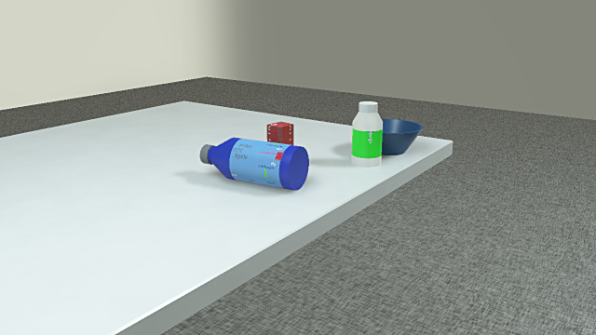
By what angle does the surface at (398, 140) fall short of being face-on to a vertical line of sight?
59°.
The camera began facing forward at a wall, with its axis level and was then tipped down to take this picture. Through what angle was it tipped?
17°.
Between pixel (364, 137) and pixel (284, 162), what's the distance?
181 mm.
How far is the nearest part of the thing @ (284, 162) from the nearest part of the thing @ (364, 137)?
119 mm.
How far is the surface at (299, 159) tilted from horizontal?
90°.
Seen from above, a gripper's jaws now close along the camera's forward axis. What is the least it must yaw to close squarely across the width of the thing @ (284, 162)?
28°.
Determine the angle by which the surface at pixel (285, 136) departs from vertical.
0°.
